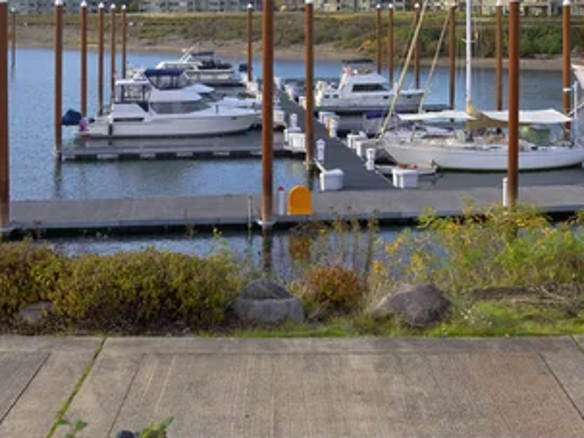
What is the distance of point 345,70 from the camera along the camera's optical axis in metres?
59.2

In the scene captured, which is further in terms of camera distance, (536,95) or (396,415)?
(536,95)

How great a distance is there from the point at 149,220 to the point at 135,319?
1361 centimetres

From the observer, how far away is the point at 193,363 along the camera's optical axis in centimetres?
844

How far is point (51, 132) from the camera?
1952 inches

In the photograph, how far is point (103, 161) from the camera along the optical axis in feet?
130

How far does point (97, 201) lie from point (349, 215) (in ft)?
17.8

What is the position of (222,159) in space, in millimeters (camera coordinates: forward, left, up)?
(40450, 2232, 1925)

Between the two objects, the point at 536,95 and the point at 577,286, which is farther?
the point at 536,95

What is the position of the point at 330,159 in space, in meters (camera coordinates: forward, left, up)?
(36.58, -1.13, 1.74)

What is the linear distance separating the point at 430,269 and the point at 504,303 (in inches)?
106

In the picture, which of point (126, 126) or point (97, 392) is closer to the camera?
point (97, 392)

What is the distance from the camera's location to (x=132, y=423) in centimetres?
715

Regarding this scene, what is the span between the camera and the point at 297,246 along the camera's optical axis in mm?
21280

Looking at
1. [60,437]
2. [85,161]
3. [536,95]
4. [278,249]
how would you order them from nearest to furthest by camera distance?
[60,437], [278,249], [85,161], [536,95]

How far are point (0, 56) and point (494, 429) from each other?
17.6m

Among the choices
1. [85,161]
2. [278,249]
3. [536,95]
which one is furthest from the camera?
[536,95]

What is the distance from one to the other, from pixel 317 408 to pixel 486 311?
2.99 m

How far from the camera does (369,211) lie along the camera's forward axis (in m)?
24.0

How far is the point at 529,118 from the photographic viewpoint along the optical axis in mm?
36450

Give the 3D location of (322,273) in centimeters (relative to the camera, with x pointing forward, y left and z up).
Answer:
(1065, -26, -46)

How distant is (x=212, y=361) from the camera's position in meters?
8.48

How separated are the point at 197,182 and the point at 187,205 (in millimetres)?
10490
